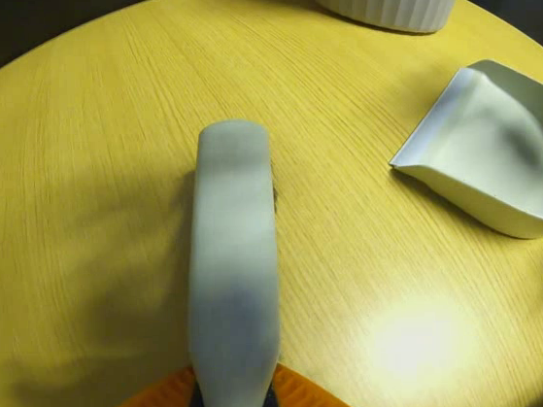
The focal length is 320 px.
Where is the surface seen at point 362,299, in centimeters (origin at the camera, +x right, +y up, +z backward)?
(4.9, -5.6, -15.1)

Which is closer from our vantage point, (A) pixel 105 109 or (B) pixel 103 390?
(B) pixel 103 390

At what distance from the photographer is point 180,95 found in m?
0.220

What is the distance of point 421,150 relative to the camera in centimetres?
19.5

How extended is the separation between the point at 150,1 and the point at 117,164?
13.11 inches

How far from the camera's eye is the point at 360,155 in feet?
0.637

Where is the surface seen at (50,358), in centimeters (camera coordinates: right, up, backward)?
(-12.7, -10.3, -12.6)

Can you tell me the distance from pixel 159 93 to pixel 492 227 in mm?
265

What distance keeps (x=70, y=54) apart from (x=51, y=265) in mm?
285

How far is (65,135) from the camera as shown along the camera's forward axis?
0.667 ft

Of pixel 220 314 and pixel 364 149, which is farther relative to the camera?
pixel 364 149

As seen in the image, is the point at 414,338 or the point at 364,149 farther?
the point at 364,149

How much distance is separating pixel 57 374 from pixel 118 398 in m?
0.043

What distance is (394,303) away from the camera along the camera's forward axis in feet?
0.491

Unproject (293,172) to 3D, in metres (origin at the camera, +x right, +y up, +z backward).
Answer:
(0.014, 0.021, -0.187)

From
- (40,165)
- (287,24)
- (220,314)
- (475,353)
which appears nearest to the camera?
(220,314)

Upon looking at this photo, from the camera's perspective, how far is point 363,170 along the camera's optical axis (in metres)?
0.189

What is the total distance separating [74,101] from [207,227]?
0.221 meters

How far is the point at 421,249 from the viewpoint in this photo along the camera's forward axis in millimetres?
164

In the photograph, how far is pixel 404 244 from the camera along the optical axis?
0.544ft

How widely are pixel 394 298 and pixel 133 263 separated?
146 millimetres

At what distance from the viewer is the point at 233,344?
9.0 centimetres

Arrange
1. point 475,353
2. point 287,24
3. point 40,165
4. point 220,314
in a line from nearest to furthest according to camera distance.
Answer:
point 220,314 < point 475,353 < point 40,165 < point 287,24
